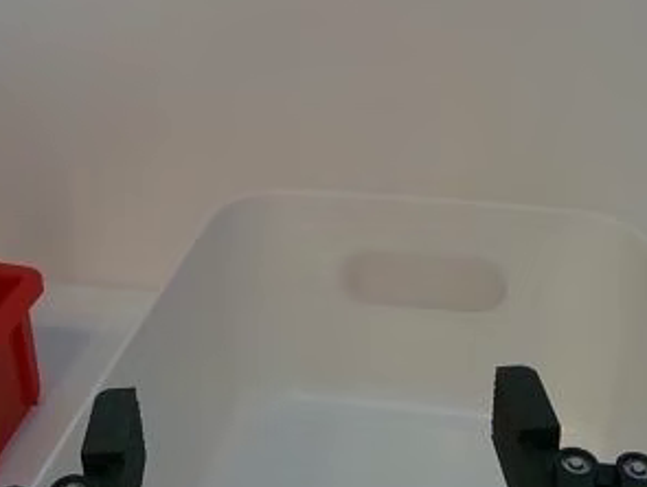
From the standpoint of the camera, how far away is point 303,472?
411 millimetres

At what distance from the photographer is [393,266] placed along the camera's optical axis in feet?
1.375

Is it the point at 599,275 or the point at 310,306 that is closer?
the point at 599,275

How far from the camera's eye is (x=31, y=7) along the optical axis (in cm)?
46.9

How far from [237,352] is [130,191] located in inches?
5.77

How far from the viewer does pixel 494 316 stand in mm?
419

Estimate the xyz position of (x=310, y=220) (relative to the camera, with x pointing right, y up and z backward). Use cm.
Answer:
(-0.6, 1.2, -41.5)

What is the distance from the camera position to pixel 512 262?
0.405m

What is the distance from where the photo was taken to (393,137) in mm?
473

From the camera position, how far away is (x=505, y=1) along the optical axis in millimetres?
424

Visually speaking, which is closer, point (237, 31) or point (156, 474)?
point (156, 474)

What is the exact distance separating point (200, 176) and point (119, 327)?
10.3cm

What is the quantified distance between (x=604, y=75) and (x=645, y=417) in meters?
0.177

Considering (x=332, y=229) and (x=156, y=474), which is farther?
(x=332, y=229)

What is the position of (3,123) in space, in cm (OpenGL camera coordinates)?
(-19.3, 7.2, -51.1)

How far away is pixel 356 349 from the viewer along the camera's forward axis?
442 millimetres

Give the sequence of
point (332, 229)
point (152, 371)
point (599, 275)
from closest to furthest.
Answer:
point (152, 371) → point (599, 275) → point (332, 229)

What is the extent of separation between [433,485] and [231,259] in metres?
0.136

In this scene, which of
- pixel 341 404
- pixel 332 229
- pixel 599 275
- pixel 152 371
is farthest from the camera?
pixel 341 404

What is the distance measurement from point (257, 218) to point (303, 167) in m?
0.088

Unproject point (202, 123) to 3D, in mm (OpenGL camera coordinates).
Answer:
(-69, 69, -489)

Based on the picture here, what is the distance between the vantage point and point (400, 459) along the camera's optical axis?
1.372 ft

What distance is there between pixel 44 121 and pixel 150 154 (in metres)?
0.067
